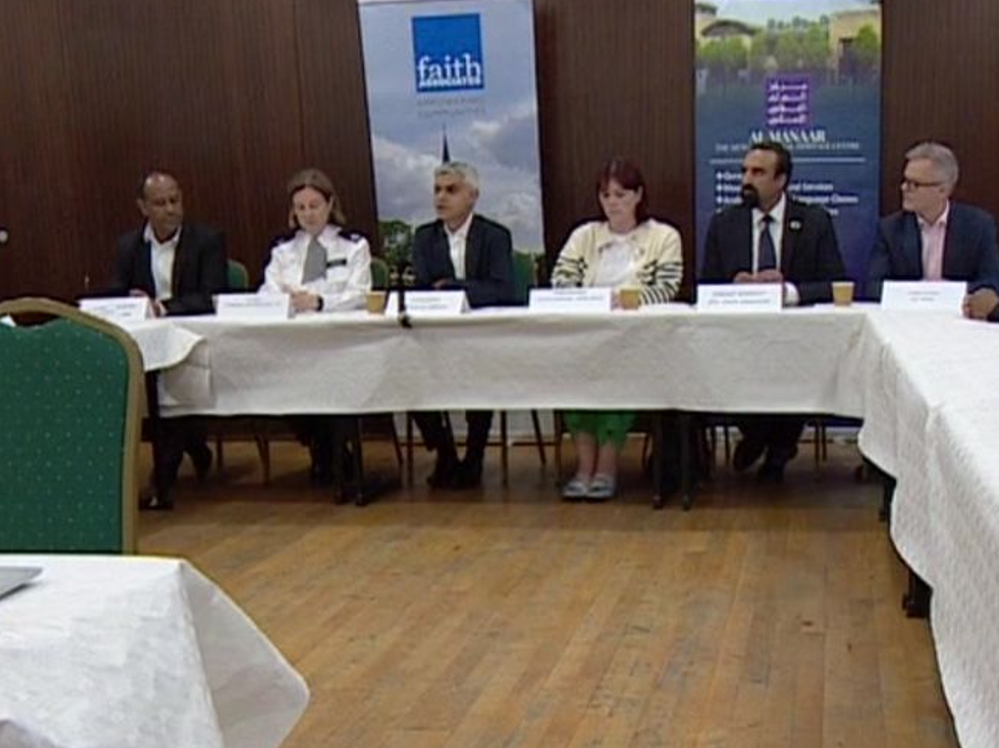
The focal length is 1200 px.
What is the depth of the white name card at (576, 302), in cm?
405.9
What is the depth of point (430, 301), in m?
4.066
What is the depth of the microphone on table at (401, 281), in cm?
460.4
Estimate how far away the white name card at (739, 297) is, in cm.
396.8
